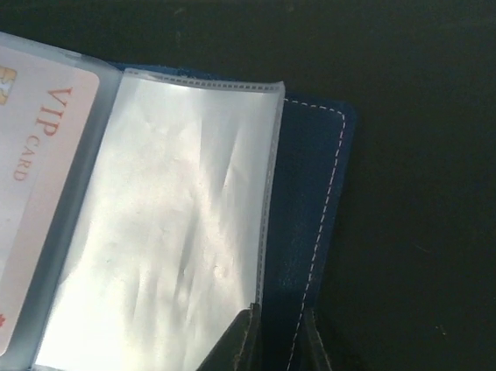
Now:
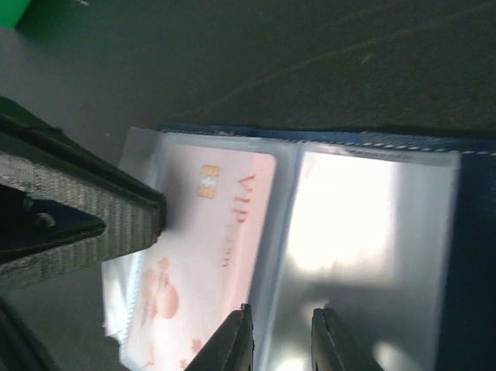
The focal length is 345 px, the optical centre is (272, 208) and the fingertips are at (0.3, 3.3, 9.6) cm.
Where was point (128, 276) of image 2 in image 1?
out of view
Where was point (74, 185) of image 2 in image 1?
out of view
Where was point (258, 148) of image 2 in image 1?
[76, 63]
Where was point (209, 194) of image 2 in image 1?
out of view
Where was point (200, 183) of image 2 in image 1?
out of view
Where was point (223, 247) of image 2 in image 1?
[19, 158]
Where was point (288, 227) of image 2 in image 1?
[103, 150]
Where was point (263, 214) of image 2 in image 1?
[81, 130]
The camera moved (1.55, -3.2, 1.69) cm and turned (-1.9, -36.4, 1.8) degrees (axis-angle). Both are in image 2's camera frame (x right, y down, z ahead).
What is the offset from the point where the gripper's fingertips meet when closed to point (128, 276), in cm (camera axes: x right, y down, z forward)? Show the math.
In image 1: out of view, so can't triangulate
Depth ≈ 13.9 cm
Right of the camera = (x − centre x) × depth / focal length = (128 − 272) × 13.9 / 345 = -5.8 cm
Down from the camera = (y − centre y) × depth / focal length = (276 − 208) × 13.9 / 345 = 2.7 cm
Offset = (right, down, depth) − fingertips = (-5.8, 2.7, 13.9) − (0.3, 3.3, 9.6) = (-6.1, -0.6, 4.3) cm
Between the fingers? no
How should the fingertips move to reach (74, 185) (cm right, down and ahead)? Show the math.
In image 1: out of view, so can't triangulate
Depth ≈ 10.2 cm
Right of the camera = (x − centre x) × depth / focal length = (74 − 272) × 10.2 / 345 = -5.9 cm
Down from the camera = (y − centre y) × depth / focal length = (185 − 208) × 10.2 / 345 = -0.7 cm
Offset = (right, down, depth) − fingertips = (-5.9, -0.7, 10.2) − (0.3, 3.3, 9.6) = (-6.2, -4.0, 0.6) cm
Between the fingers? no
